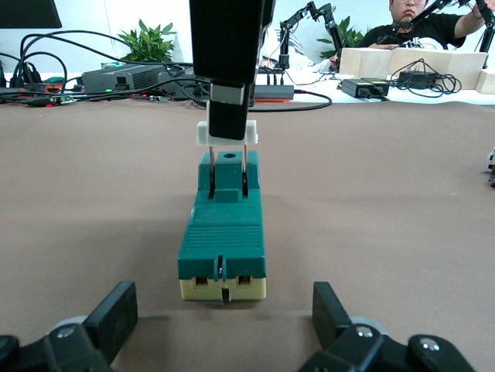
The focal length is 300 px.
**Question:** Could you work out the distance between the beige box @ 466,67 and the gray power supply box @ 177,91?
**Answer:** 759 millimetres

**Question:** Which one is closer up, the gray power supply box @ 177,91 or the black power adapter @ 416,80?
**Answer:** The gray power supply box

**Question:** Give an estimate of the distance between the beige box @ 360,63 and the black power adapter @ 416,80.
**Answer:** 222 millimetres

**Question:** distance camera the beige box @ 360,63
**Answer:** 978 millimetres

